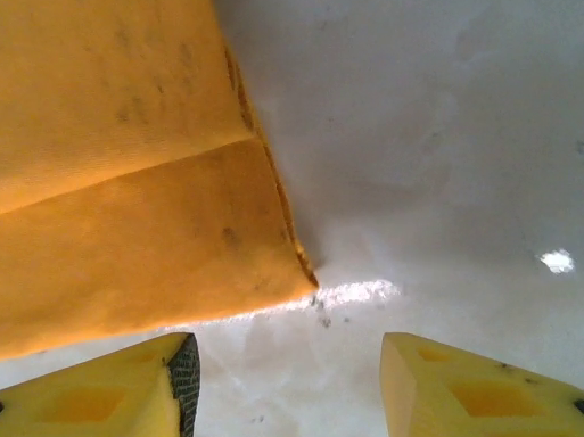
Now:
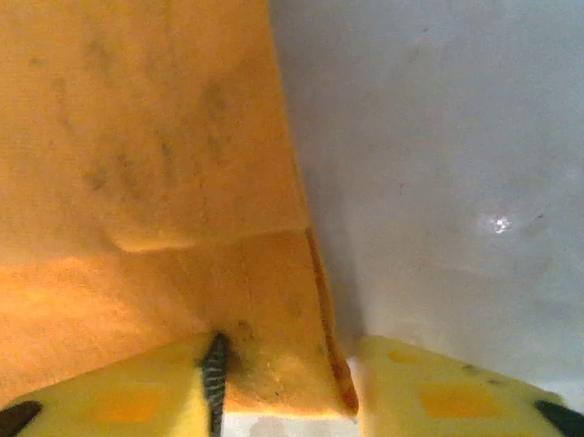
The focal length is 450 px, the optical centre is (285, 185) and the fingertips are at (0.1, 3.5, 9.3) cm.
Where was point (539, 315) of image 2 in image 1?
[450, 217]
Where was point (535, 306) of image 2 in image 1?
[446, 209]
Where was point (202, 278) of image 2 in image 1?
[192, 185]
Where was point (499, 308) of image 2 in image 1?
[418, 212]
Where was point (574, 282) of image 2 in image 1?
[471, 186]
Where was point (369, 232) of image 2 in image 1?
[313, 157]
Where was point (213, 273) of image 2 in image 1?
[200, 181]
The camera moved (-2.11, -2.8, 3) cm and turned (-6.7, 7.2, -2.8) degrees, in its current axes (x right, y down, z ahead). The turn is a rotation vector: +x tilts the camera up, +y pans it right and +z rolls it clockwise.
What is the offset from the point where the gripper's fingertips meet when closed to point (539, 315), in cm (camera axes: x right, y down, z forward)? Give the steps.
Same point in image 1: (450, 217)
Lens distortion: small
Corrected for the turn = (450, 217) rotated by (6.7, -7.2, 2.8) degrees = (388, 170)
Parallax in x = 388 − 539 = -151 px
Pixels from centre = 388 − 285 = 103 px
Depth = (focal length × move right − pixels from centre × move ahead) ÷ parallax = (450 × (-2.11) − 103 × 3) ÷ (-151) = (-949.5 − 309) ÷ (-151) = -1258.5 ÷ (-151) = 8.3 cm
Right of the camera = (x − centre x) × depth ÷ focal length = (539 − 285) × 8.3 ÷ 450 = 4.7 cm
Down from the camera = (y − centre y) × depth ÷ focal length = (315 − 185) × 8.3 ÷ 450 = 2.4 cm
Offset = (right, down, depth) − fingertips = (4.7, 2.4, 8.3) − (0.1, 3.5, 9.3) = (4.6, -1.1, -1.0) cm
Between the fingers? maybe
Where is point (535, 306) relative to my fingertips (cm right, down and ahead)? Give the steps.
Same point in image 1: (446, 209)
Lens distortion: small
Corrected for the turn = (446, 209) rotated by (6.7, -7.2, 2.8) degrees = (385, 163)
Parallax in x = 385 − 535 = -150 px
Pixels from centre = 385 − 285 = 100 px
Depth = (focal length × move right − pixels from centre × move ahead) ÷ parallax = (450 × (-2.11) − 100 × 3) ÷ (-150) = (-949.5 − 300) ÷ (-150) = -1249.5 ÷ (-150) = 8.3 cm
Right of the camera = (x − centre x) × depth ÷ focal length = (535 − 285) × 8.3 ÷ 450 = 4.6 cm
Down from the camera = (y − centre y) × depth ÷ focal length = (306 − 185) × 8.3 ÷ 450 = 2.2 cm
Offset = (right, down, depth) − fingertips = (4.6, 2.2, 8.3) − (0.1, 3.5, 9.3) = (4.5, -1.3, -1.0) cm
Between the fingers? maybe
